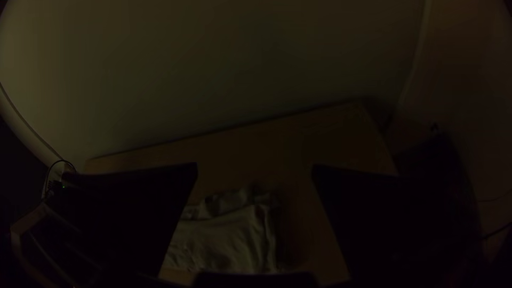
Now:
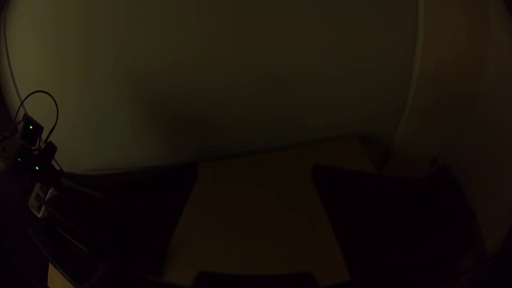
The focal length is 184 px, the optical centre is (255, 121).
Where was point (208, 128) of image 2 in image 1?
[211, 99]
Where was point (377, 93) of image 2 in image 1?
[383, 58]
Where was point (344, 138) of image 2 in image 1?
[351, 103]
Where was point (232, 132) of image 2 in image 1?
[236, 101]
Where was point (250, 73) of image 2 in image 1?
[253, 40]
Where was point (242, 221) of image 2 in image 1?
[255, 193]
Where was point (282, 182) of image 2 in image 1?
[292, 151]
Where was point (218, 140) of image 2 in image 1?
[223, 110]
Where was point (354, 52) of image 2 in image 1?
[362, 17]
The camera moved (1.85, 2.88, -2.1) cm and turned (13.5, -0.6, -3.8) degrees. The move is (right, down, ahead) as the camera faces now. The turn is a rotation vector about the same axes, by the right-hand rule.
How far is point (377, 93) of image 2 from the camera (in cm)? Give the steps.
In image 1: (383, 58)
Lens distortion: too large to triangulate
Estimated depth ≈ 47.2 cm
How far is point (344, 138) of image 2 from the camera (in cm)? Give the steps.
In image 1: (351, 103)
Lens distortion: too large to triangulate
Estimated depth ≈ 50.1 cm
